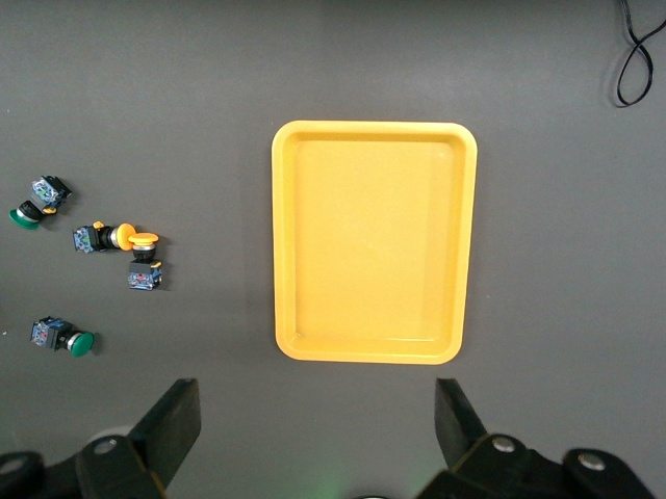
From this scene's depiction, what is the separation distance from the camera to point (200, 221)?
22.93 inches

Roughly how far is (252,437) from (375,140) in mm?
502

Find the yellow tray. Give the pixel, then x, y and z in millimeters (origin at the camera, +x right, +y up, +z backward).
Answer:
(375, 239), at (56, 16, -571)

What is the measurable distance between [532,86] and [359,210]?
275 millimetres

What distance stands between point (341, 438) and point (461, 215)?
0.396 meters

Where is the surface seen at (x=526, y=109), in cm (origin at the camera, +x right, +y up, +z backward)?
(25.0, 18.6, -52.4)

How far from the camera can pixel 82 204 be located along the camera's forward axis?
1.928 ft

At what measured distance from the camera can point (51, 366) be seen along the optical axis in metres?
0.646

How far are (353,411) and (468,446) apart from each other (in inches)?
21.82

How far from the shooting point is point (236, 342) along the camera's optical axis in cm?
61.8

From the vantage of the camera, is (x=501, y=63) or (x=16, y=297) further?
(x=16, y=297)

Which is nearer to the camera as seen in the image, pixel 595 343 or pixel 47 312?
pixel 595 343

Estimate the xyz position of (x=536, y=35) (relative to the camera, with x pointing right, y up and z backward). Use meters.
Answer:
(0.254, 0.273, -0.505)

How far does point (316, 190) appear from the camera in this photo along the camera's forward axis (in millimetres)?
561

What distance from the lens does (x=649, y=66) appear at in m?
0.506

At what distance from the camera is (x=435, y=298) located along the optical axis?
584 millimetres

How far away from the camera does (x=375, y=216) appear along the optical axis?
56.4cm

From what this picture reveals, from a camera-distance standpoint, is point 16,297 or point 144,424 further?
point 16,297

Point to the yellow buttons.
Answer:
(104, 236)
